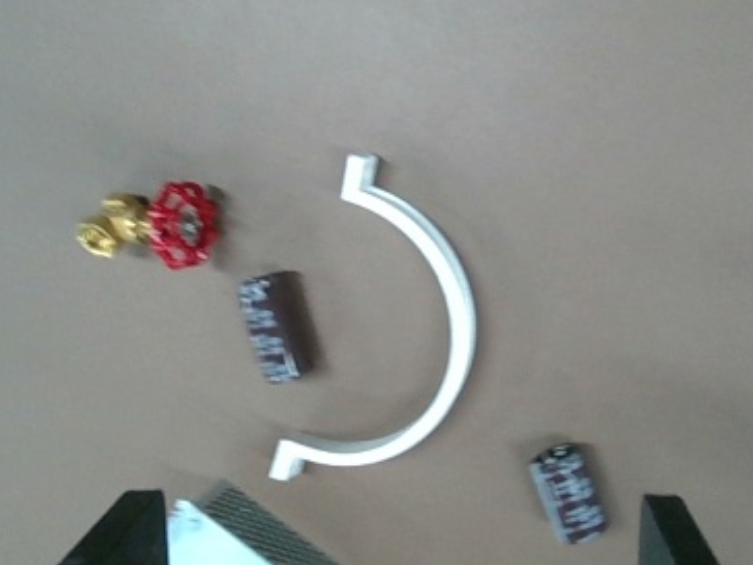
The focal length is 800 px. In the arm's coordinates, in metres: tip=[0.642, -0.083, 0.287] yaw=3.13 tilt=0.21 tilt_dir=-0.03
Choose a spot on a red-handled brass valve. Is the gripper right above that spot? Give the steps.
Red-handled brass valve: pixel (166, 228)
Where the gripper would land: (544, 302)
Gap right in the image ~ -0.206 m
Gap up in the image ~ 0.045 m
Image right, in the arm's axes = (cos(yaw), sin(yaw)) = (cos(3.13), sin(3.13)) = (-1.000, 0.012)
Image up, in the arm's axes = (-sin(yaw), cos(yaw)) = (-0.012, -1.000)
Move = gap right * image right + gap up * image up = -0.206 * (-1.000, 0.012) + 0.045 * (-0.012, -1.000) = (0.205, -0.047) m
Goal = tip + move = (0.642, -0.083) + (0.205, -0.047) = (0.847, -0.130) m
Length of the move = sqrt(0.205**2 + (-0.047)**2) = 0.210 m
Lined up (within 0.02 m)? 0.210 >= 0.02, so no
